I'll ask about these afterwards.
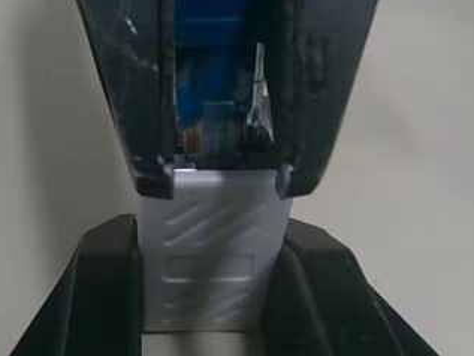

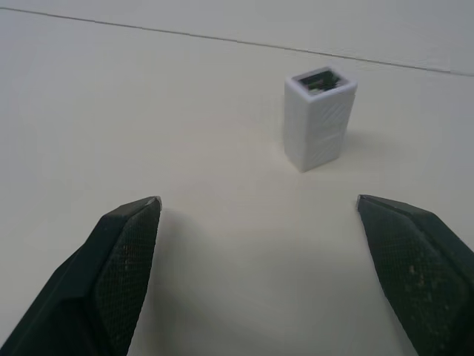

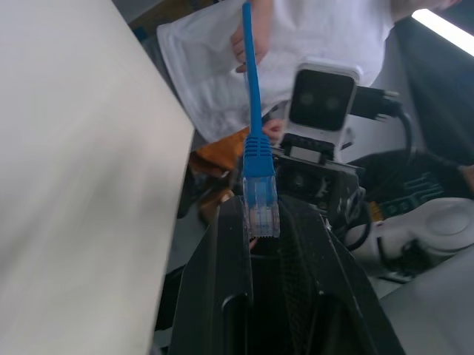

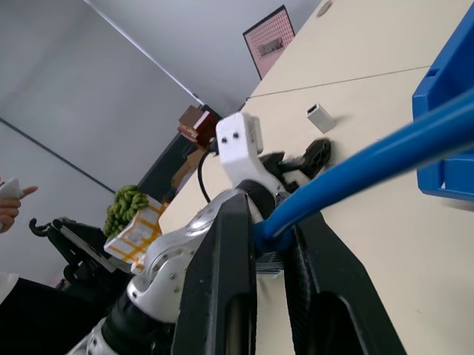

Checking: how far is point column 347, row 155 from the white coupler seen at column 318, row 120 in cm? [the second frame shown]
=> 2.9 cm.
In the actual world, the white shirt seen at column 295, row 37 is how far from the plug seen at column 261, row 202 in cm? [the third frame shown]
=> 74.4 cm.
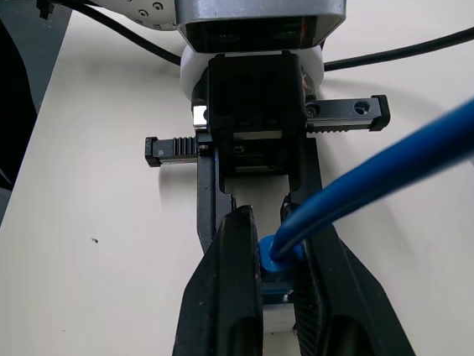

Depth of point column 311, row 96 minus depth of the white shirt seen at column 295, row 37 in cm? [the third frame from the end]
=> -53.2 cm.
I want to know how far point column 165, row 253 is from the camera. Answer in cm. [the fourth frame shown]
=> 23.3 cm.
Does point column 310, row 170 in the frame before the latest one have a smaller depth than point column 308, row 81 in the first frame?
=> No.
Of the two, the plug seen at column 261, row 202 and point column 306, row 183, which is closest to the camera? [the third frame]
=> The plug seen at column 261, row 202.
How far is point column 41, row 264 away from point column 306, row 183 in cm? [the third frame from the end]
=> 18.7 cm.
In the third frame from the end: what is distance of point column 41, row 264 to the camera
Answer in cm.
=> 19.7 cm.
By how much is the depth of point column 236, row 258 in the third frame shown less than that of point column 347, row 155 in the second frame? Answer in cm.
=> 5.2 cm.
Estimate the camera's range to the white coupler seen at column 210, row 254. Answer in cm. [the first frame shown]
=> 8.0 cm.
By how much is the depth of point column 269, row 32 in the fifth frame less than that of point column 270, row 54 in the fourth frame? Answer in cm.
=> 103.8 cm.
